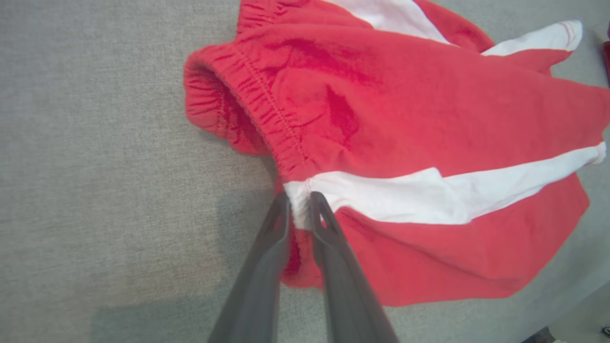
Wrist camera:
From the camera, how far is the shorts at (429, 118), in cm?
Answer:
15.4 cm.
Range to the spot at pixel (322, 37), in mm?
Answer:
122 mm.
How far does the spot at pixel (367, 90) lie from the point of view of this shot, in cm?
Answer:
14.1 cm.
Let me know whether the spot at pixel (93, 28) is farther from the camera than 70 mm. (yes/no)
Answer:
Yes.
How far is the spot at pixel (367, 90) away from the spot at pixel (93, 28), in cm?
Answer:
15.9 cm.
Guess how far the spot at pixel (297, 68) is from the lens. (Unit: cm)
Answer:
12.6 cm.
